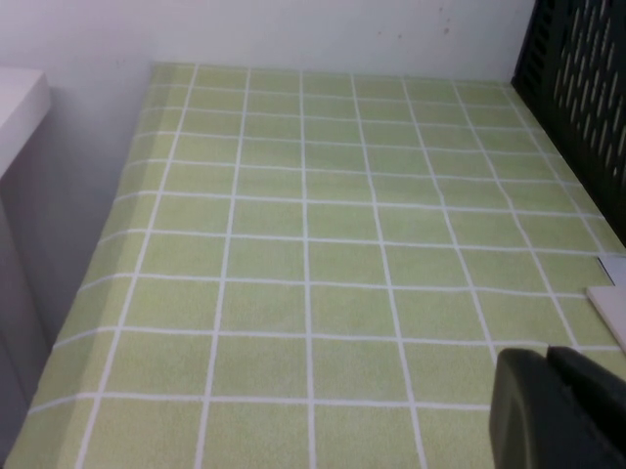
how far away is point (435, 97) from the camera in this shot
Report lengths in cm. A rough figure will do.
I'd say 55 centimetres.
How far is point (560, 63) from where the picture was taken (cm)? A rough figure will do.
50 centimetres or so.
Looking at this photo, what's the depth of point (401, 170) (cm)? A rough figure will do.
About 45 centimetres from the camera.
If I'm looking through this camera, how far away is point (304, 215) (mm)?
Depth: 392 millimetres.
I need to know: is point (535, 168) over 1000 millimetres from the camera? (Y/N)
N
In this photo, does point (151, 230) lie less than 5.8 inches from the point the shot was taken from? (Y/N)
N
